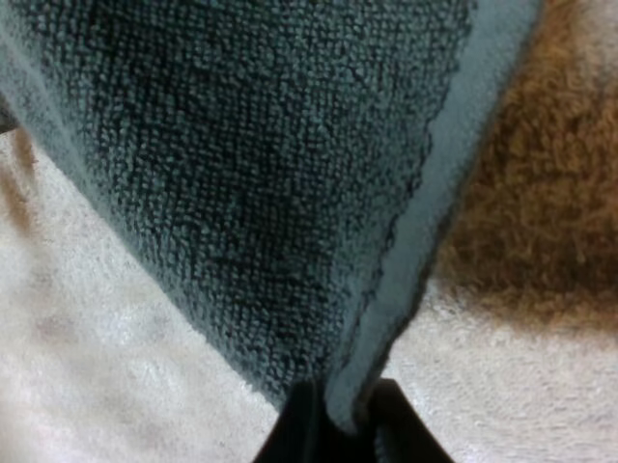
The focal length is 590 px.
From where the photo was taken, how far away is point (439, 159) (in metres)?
0.125

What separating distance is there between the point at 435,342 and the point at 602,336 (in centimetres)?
4.5

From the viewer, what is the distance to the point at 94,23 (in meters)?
0.133

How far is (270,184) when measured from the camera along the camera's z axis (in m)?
0.137

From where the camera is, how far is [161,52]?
135 mm

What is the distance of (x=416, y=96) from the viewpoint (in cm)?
12.6

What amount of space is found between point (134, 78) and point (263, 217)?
43mm

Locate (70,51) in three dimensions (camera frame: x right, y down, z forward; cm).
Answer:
(-5.6, -4.3, 13.5)

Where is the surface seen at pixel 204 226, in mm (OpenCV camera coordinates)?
(-26, -3, 137)

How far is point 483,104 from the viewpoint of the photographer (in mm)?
121

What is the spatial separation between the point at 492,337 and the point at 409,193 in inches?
1.97

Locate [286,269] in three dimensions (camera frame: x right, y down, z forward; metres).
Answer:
(-0.007, 0.007, 0.139)

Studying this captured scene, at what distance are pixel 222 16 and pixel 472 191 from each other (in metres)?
0.069

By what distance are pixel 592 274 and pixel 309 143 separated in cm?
6.9

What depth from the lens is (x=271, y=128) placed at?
13.6cm

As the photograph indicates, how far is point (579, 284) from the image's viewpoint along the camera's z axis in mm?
132

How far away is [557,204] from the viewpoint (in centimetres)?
12.7

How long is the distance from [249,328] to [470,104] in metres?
0.070

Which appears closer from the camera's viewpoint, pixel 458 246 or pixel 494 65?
pixel 494 65
